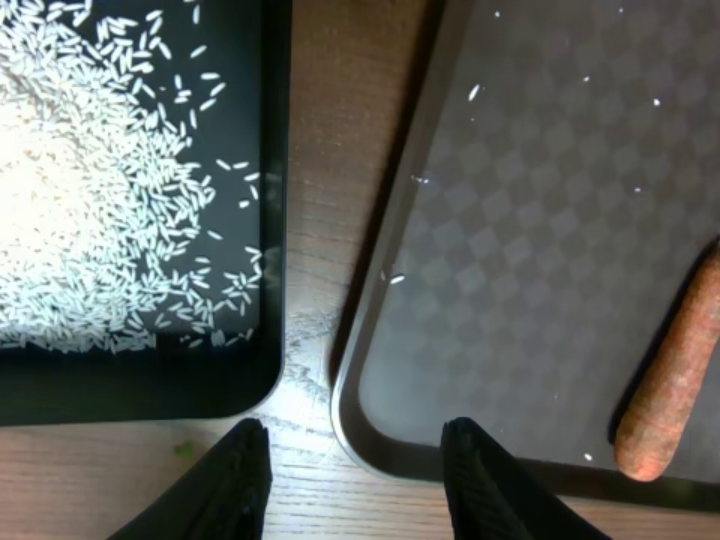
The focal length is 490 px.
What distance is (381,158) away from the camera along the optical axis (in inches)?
8.12

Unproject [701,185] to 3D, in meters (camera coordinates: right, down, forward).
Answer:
(0.163, -0.040, 0.233)

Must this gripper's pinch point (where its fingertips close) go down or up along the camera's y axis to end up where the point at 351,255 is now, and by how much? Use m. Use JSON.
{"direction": "up", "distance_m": 0.040}

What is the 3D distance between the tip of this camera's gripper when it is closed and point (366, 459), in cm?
15.9

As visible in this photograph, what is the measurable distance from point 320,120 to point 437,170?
2.12 inches

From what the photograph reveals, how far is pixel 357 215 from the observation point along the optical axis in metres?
0.212

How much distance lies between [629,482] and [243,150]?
0.912ft

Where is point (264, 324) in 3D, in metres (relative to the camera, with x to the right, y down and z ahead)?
(-0.043, 0.024, 0.217)

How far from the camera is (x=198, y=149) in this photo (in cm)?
19.0

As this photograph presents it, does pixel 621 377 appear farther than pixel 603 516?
No

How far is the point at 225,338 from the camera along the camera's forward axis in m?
0.217

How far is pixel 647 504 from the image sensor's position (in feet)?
0.922

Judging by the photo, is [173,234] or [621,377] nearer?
[173,234]

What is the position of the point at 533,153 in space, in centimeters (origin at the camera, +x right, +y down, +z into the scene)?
(7.6, -5.1, 21.5)

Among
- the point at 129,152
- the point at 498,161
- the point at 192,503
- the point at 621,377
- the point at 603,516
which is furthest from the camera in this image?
the point at 603,516

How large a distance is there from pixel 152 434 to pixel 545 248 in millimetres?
206

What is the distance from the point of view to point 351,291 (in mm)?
223

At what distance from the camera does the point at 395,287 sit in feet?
0.734

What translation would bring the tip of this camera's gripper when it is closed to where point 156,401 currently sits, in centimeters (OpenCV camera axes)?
(-7.7, 1.8, 9.4)

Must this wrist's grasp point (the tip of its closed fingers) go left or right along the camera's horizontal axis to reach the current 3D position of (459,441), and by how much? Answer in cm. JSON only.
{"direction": "right", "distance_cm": 2.0}

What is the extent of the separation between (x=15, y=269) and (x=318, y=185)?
0.127m

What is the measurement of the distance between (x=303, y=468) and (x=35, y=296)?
0.149 meters

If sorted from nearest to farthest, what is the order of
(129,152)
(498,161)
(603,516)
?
(129,152)
(498,161)
(603,516)

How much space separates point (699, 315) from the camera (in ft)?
0.775

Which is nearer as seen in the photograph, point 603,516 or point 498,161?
point 498,161

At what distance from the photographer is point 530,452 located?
267mm

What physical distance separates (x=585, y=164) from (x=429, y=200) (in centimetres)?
7.4
